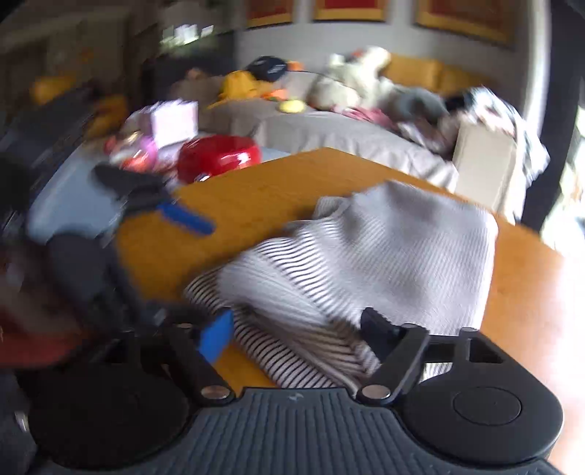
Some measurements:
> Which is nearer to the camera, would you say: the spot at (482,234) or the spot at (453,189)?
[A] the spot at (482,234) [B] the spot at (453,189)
A
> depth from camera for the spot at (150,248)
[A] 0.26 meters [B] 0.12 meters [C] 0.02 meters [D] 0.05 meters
A
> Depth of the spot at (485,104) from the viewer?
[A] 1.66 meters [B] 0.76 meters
B
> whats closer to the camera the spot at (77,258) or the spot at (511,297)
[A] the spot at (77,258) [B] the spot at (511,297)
A
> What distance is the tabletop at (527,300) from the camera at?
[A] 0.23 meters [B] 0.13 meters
A
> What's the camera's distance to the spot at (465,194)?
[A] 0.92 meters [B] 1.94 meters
A
